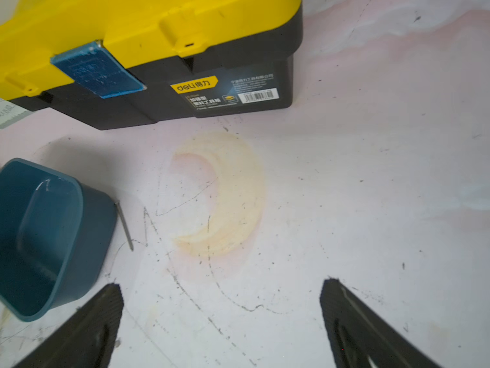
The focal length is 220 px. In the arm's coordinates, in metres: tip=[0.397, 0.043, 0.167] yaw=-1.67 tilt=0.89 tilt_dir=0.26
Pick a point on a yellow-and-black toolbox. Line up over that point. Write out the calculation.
Yellow-and-black toolbox: pixel (121, 52)
Going straight down, the gripper lands at: (277, 270)
Offset right in the image ≈ -0.086 m
Offset up in the image ≈ 0.157 m
Image right, in the arm's axes = (cos(yaw), sin(yaw)) = (cos(-1.67), sin(-1.67)) = (-0.099, -0.995)
Image up, in the arm's axes = (-sin(yaw), cos(yaw)) = (0.995, -0.099)
Move = offset right × image right + offset up × image up = -0.086 × (-0.099, -0.995) + 0.157 × (0.995, -0.099) = (0.165, 0.070) m
Goal = tip + move = (0.397, 0.043) + (0.165, 0.070) = (0.562, 0.113) m
Length of the move = √(0.165² + 0.070²) = 0.179 m
Lined up to begin with (within 0.02 m)? 0.179 ≥ 0.02, so no
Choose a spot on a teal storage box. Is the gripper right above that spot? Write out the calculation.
Teal storage box: pixel (43, 229)
Going straight down, the gripper lands at: (277, 270)
Offset right in the image ≈ -0.395 m
Offset up in the image ≈ 0.049 m
Image right, in the arm's axes = (cos(yaw), sin(yaw)) = (cos(-1.67), sin(-1.67)) = (-0.099, -0.995)
Image up, in the arm's axes = (-sin(yaw), cos(yaw)) = (0.995, -0.099)
Move = offset right × image right + offset up × image up = -0.395 × (-0.099, -0.995) + 0.049 × (0.995, -0.099) = (0.088, 0.388) m
Goal = tip + move = (0.397, 0.043) + (0.088, 0.388) = (0.485, 0.431) m
Length of the move = √(0.088² + 0.388²) = 0.398 m
Lined up (within 0.02 m)? 0.398 ≥ 0.02, so no
